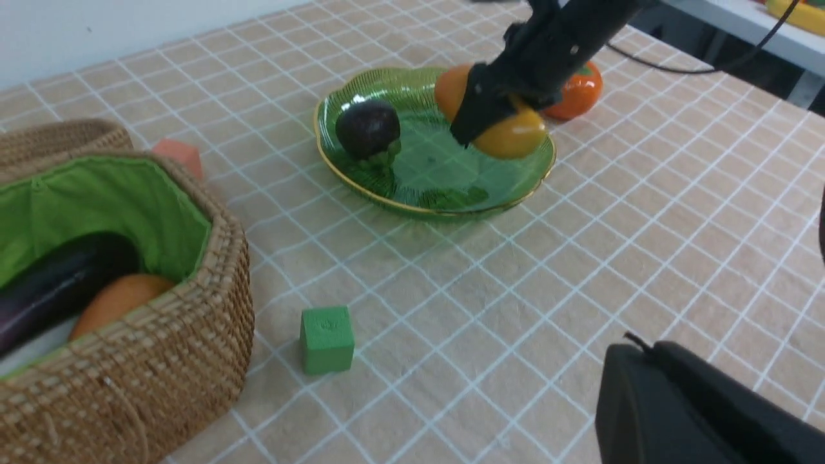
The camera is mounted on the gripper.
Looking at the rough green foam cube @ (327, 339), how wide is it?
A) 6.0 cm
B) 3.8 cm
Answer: B)
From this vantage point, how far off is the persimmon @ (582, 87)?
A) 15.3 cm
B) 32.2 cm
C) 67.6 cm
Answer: C)
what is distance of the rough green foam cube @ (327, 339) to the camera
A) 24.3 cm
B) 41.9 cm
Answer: B)
